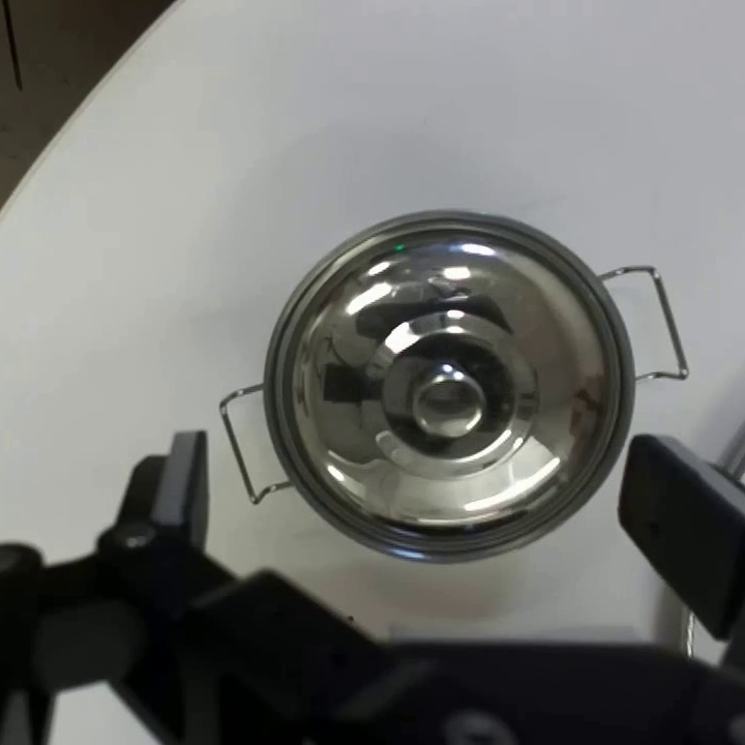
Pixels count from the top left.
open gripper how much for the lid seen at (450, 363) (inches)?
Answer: 3.8 inches
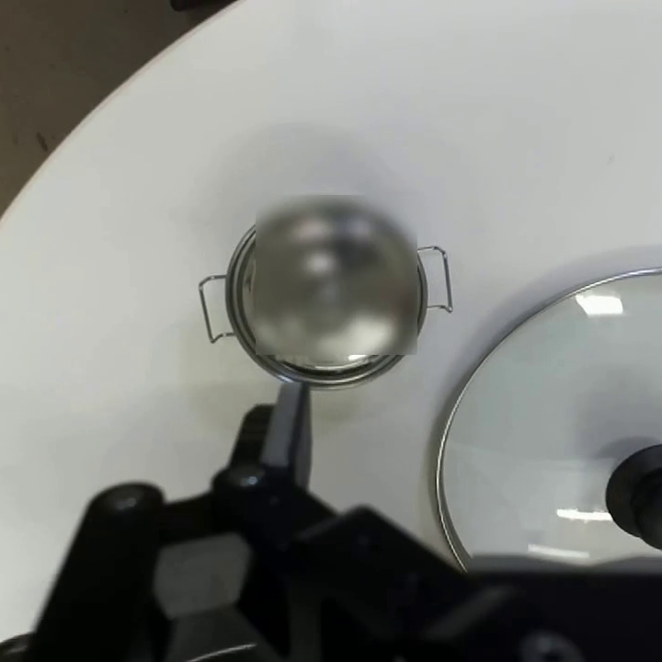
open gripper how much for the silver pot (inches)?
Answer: 3.9 inches
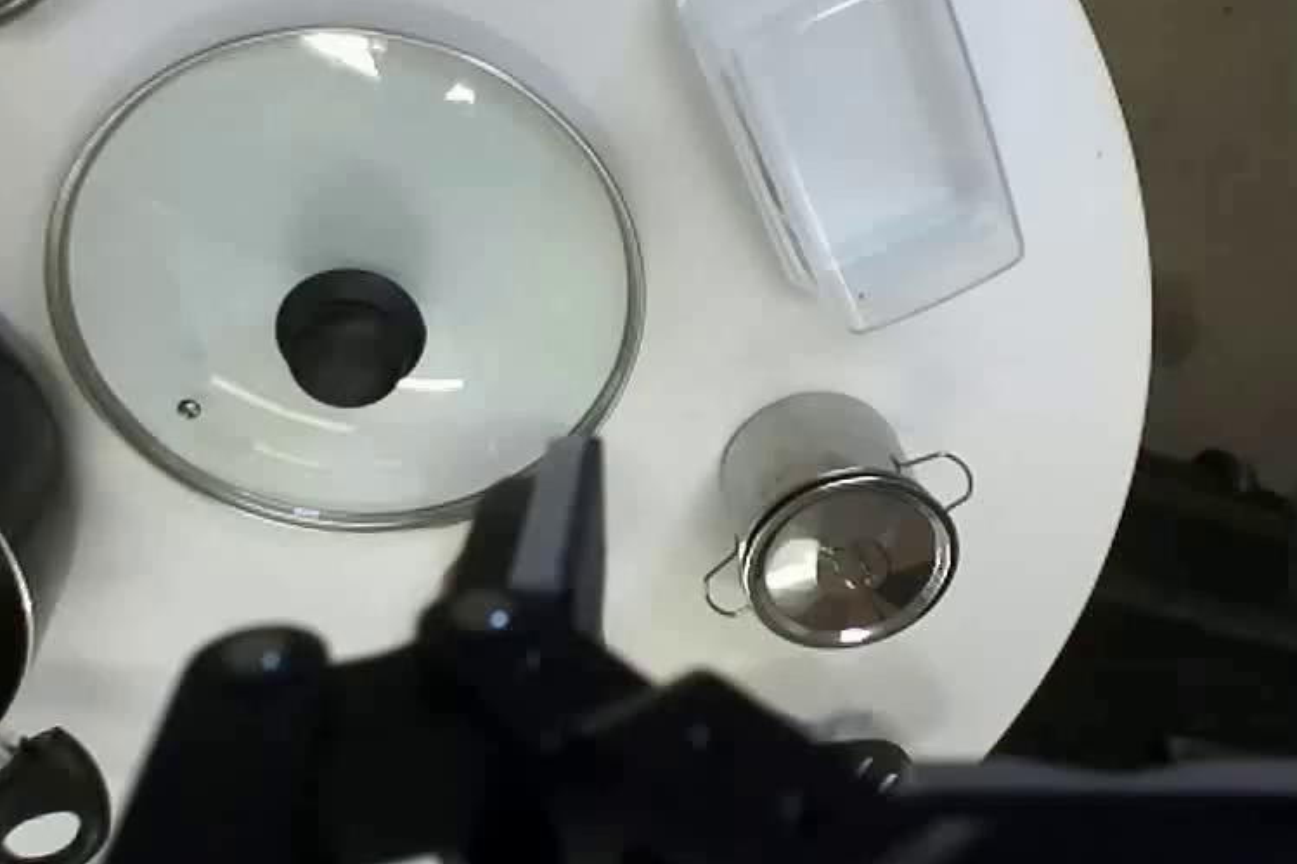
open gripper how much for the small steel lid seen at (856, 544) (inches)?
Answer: 3.5 inches
